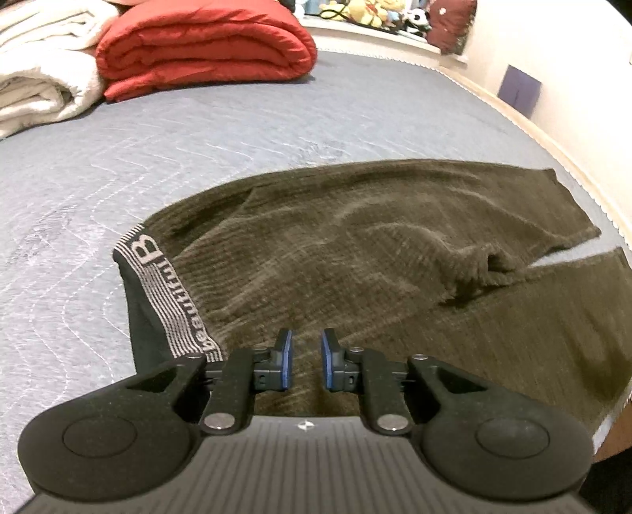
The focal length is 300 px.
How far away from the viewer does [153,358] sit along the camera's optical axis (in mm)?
186

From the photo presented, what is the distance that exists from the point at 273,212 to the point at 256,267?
2.73 inches

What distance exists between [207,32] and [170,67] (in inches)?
5.32

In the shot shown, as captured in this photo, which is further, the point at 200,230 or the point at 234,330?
the point at 200,230

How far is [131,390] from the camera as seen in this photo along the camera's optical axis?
64 millimetres

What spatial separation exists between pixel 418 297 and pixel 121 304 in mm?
278

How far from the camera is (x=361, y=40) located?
1046mm

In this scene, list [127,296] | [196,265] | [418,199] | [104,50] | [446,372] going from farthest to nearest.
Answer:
1. [104,50]
2. [418,199]
3. [196,265]
4. [127,296]
5. [446,372]

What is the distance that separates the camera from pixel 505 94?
1.007 meters

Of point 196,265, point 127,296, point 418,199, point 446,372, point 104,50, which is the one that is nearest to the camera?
point 446,372

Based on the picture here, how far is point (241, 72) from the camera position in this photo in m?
0.619

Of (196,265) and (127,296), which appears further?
(196,265)

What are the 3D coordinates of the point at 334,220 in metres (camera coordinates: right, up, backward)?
(0.028, 0.048, -0.316)

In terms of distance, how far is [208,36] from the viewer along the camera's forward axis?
500 mm

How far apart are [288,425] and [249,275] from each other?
0.205 metres

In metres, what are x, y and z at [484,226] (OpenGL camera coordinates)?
(0.238, 0.051, -0.349)

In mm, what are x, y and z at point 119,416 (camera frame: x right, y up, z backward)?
(-46, -37, -54)

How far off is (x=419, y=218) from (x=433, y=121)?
1.529ft

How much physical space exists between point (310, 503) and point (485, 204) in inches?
17.69

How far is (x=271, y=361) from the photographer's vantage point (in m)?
0.102

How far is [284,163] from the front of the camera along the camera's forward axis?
0.407m

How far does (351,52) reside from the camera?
3.567 feet

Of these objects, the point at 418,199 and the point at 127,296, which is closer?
the point at 127,296
